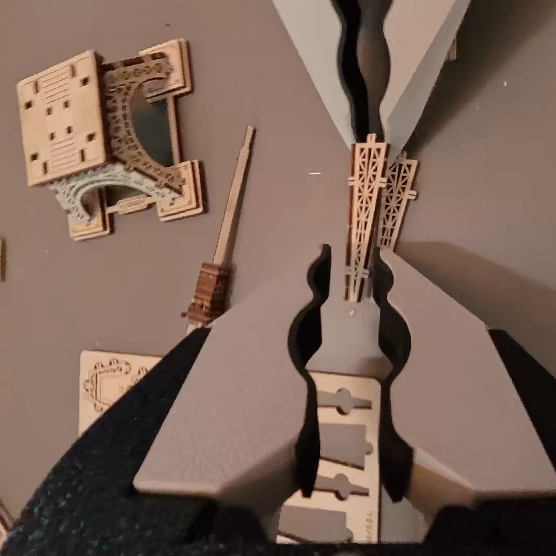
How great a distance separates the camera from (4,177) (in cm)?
27.8

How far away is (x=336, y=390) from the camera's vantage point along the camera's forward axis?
0.569 ft

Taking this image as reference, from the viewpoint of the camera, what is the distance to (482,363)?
0.263ft

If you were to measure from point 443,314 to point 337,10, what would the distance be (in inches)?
3.84

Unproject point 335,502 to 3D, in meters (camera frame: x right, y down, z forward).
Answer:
(0.026, 0.096, 0.172)

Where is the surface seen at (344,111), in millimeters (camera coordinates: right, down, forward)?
(26, -59, 148)

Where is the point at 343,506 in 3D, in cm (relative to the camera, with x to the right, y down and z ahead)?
(3.0, 9.7, 17.0)

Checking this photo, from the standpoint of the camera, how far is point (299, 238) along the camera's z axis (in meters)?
0.187

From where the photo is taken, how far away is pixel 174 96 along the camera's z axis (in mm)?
216

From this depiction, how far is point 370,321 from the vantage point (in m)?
0.169

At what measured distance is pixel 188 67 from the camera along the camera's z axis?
215 millimetres

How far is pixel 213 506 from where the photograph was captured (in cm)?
6.4

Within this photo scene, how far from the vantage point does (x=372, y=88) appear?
17.0cm

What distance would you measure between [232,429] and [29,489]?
0.249 meters
